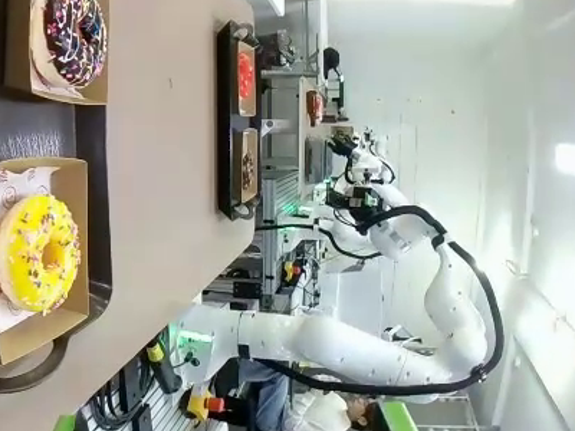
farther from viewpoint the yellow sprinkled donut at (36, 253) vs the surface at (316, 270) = surface at (316, 270)
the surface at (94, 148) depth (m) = 0.48
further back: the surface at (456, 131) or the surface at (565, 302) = surface at (456, 131)
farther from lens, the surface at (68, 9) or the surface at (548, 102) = surface at (548, 102)
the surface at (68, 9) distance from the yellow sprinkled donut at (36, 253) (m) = 0.20
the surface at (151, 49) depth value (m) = 0.64
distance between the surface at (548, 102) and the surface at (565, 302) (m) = 1.49
